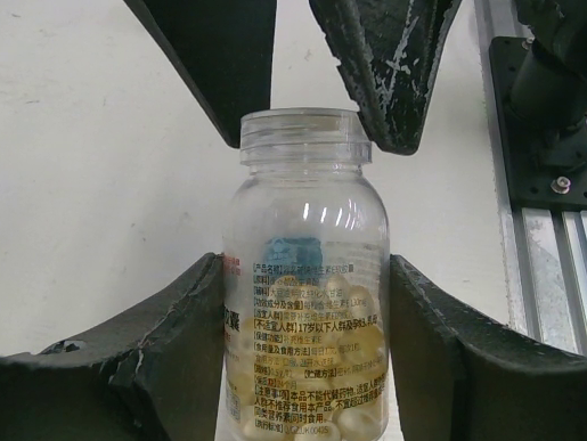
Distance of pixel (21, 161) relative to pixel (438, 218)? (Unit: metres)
Measured in 3D, the distance from pixel (438, 218) to pixel (21, 161) is 0.344 m.
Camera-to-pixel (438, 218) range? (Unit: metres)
From the lens, pixel (438, 218) is about 0.330 m away.
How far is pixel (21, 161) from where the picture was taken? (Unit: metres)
Measured from the camera, pixel (21, 161) is 0.380 m away.
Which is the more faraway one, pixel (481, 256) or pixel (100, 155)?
Of the two, pixel (481, 256) and pixel (100, 155), the farther is pixel (100, 155).
